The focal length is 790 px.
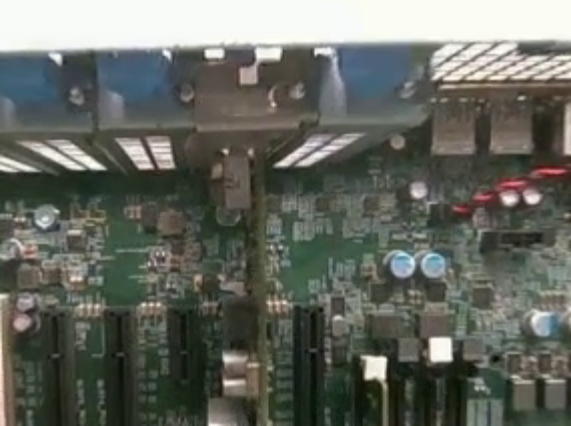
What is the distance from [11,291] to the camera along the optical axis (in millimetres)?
248

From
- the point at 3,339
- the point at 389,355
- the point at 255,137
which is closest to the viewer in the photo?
the point at 255,137

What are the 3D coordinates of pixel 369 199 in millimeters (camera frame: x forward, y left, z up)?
(262, -27, 4)

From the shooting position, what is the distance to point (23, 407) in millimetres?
247

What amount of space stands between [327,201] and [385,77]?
0.120 metres

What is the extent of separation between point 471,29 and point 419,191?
0.464 feet

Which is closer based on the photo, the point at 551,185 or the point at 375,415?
the point at 375,415

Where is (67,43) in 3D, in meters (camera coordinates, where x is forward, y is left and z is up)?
(0.106, 0.029, 0.023)

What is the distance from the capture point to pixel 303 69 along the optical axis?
15.1 cm

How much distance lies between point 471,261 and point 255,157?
0.100 metres

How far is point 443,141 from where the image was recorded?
0.824ft

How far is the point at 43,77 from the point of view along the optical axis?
135 millimetres

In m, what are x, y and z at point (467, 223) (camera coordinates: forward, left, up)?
(0.266, -0.059, -0.004)

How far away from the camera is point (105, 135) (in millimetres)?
153

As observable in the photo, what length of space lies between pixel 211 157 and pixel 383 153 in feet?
0.240

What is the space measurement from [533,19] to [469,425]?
0.595 feet

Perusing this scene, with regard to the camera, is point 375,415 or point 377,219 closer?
point 375,415

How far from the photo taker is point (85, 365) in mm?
250

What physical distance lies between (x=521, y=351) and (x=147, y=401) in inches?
4.93

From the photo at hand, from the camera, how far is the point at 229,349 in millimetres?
199

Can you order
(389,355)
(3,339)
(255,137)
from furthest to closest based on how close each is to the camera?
(389,355)
(3,339)
(255,137)

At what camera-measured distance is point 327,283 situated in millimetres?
260

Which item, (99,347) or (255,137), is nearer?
(255,137)
